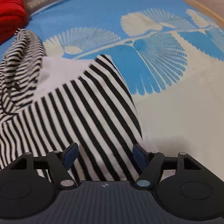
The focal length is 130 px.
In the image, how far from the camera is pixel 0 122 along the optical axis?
214 millimetres

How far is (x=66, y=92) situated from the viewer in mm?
206

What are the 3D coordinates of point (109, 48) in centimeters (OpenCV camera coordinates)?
(-0.3, -14.5, 27.1)

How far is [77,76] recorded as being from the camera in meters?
0.23

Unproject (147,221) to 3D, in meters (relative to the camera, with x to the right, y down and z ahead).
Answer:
(0.014, 0.040, 0.033)

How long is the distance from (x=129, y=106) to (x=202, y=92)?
0.15 m

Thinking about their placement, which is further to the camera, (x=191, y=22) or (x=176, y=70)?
(x=191, y=22)

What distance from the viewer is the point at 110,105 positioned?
194mm

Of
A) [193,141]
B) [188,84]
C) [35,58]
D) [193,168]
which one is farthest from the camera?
[35,58]

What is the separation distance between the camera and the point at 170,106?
7.90 inches

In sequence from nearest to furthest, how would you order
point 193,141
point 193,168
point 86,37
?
point 193,168
point 193,141
point 86,37

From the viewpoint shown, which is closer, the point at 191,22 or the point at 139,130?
the point at 139,130

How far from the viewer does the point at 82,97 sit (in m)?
0.20

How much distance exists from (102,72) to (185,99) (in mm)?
153

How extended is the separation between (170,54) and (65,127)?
263 millimetres

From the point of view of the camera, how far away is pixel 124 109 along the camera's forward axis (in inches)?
7.56

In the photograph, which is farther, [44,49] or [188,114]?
[44,49]

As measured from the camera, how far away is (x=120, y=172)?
0.534ft

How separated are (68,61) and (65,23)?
0.802 feet

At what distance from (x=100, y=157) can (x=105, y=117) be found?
5.8cm

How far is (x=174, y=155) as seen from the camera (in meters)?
0.17

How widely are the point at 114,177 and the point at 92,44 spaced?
0.29m

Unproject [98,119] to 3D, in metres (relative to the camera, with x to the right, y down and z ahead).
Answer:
(-0.020, 0.011, 0.189)
